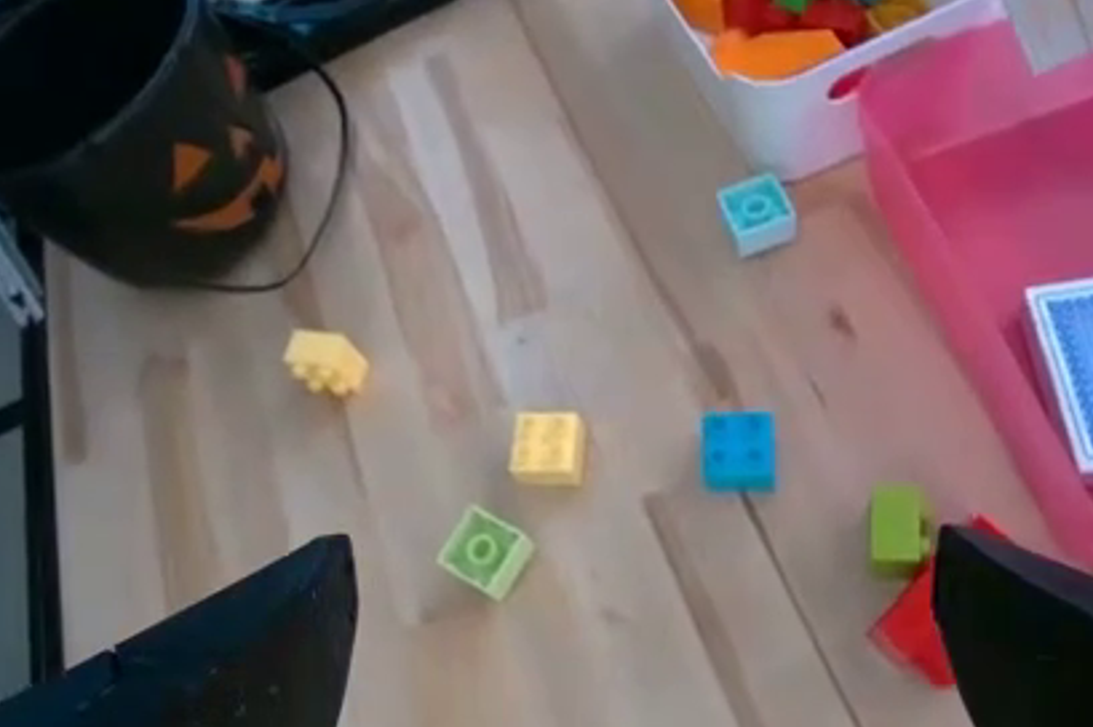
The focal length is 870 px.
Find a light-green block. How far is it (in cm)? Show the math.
Pixel: (490, 549)
Edge pixels: (452, 532), (520, 574)
Span in pixels = sqrt((520 - 452)^2 + (574 - 532)^2) = 80 px
Actual span ≈ 4.0 cm
Depth = focal length * actual span / span in pixels = 870 * 4.0 / 80 = 43.5 cm
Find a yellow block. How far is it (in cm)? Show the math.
Pixel: (549, 442)
Edge pixels: (547, 412), (547, 485)
Span in pixels = 485 - 412 = 73 px
Actual span ≈ 3.6 cm
Depth = focal length * actual span / span in pixels = 870 * 3.6 / 73 = 42.9 cm
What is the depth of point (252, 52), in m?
0.606
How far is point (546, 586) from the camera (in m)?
0.414
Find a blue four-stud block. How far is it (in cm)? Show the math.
Pixel: (738, 434)
Edge pixels: (738, 412), (738, 490)
Span in pixels = 490 - 412 = 78 px
Actual span ≈ 3.6 cm
Depth = focal length * actual span / span in pixels = 870 * 3.6 / 78 = 40.2 cm
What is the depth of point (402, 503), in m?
0.453
